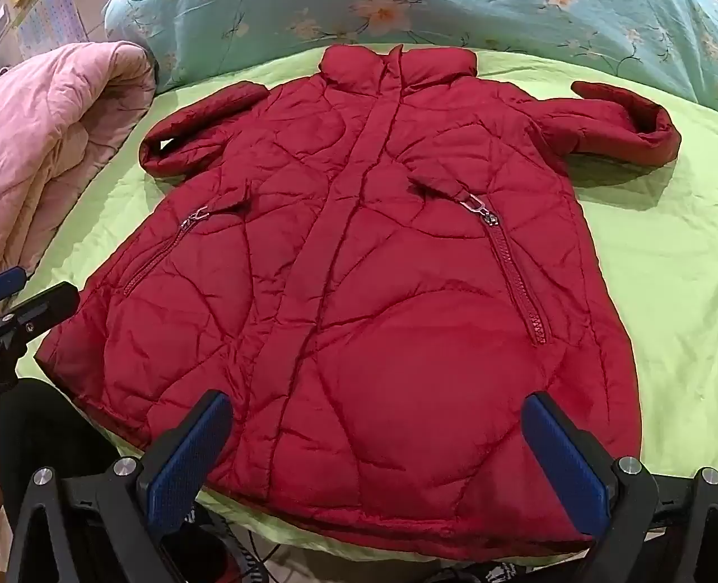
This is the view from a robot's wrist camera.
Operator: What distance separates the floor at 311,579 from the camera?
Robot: 409 mm
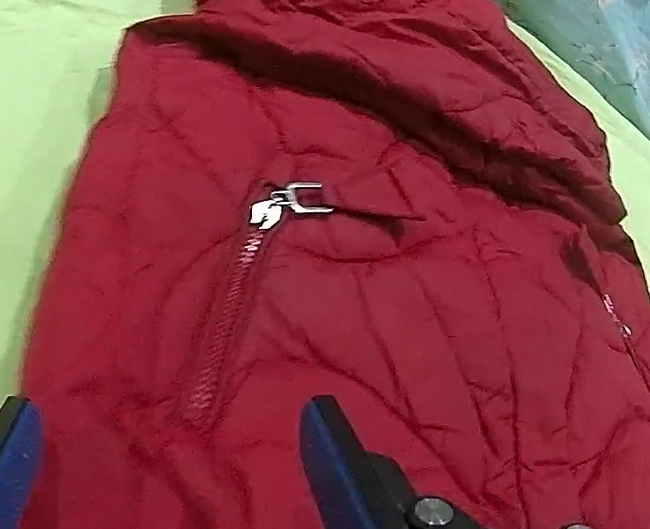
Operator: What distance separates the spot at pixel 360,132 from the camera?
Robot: 295 mm
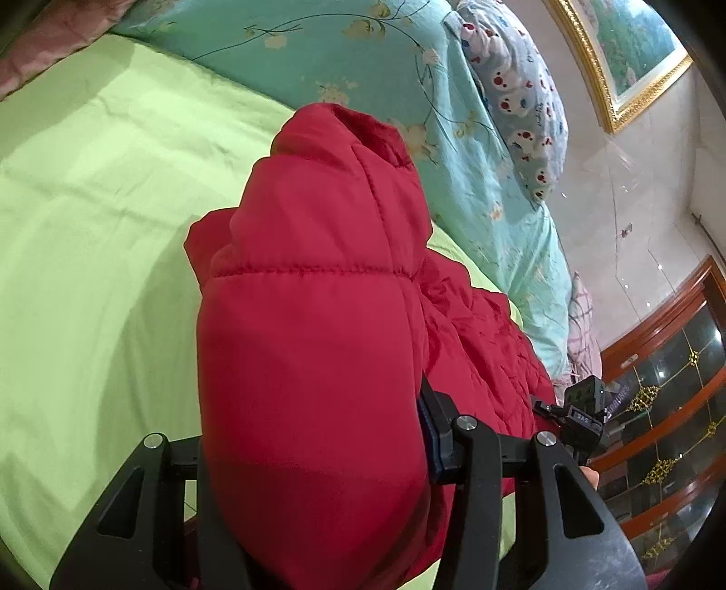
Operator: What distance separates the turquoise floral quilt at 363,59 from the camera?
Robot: 294 mm
